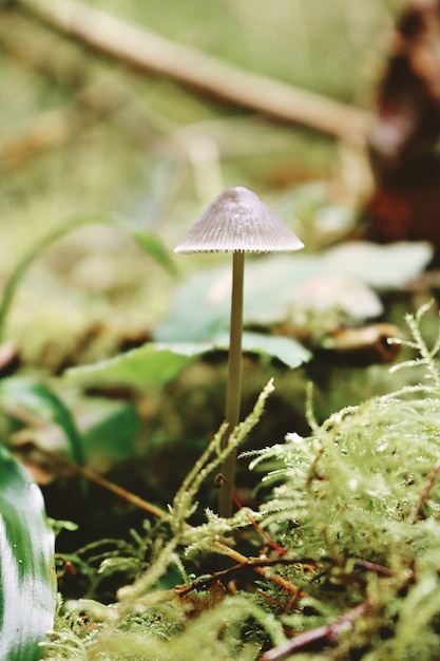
Question: Can I get the width of the mushroom?
1: 0.012 m 2: 0.056 m 3: 0.005 m 4: 0.025 m
Answer: 4: 0.025 m

Question: For this image, determine the depth of the mushroom.
1: 0.169 m 2: 0.035 m 3: 0.077 m
Answer: 1: 0.169 m

Question: What width must the gripper clear to close on the mushroom stem seen at [233, 381]?
Answer: 0.002 m.

